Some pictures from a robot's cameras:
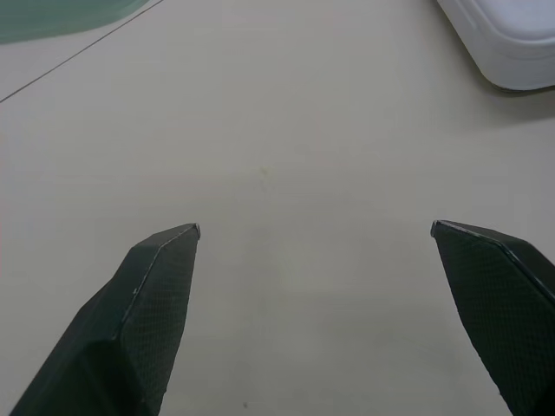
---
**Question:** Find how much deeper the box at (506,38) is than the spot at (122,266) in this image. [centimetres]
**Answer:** 7.6

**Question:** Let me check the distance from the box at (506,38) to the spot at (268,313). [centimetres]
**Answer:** 15.0

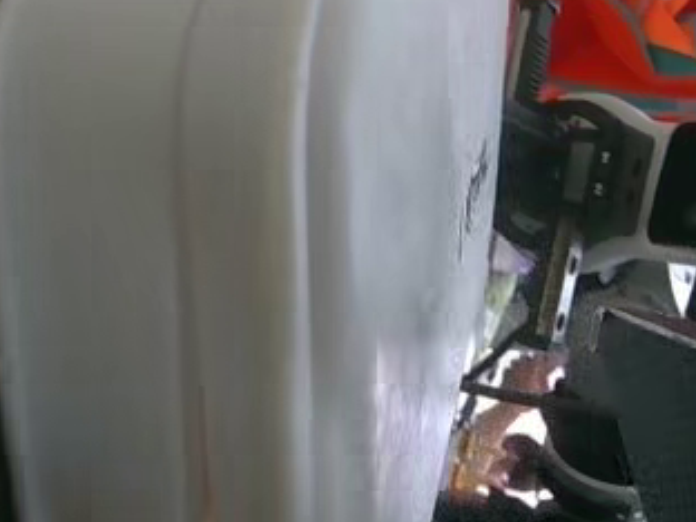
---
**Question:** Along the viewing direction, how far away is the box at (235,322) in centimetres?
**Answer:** 6.1

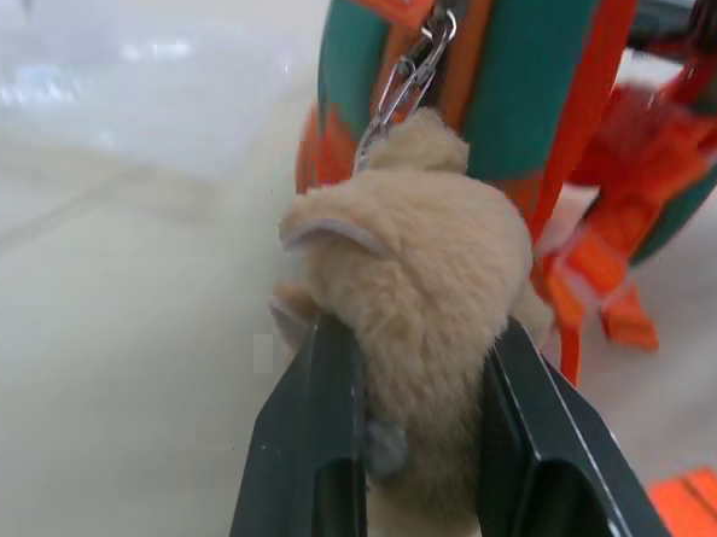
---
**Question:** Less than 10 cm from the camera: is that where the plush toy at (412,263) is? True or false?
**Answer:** true

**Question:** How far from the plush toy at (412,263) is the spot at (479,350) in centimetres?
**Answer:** 1.6

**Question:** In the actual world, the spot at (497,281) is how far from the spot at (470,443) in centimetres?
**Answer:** 2.5

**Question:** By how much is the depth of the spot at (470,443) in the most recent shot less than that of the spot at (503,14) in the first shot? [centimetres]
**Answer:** 8.0

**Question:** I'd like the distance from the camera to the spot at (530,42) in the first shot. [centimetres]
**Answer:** 13.9

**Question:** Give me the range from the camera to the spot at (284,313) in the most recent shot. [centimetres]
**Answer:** 9.2

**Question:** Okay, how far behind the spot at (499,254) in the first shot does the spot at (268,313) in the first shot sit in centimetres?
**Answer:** 4.5

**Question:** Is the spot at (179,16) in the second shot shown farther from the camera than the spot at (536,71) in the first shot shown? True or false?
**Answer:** false

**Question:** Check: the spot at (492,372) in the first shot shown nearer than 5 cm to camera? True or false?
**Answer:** false

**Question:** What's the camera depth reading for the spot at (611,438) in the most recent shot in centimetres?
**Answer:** 6.2

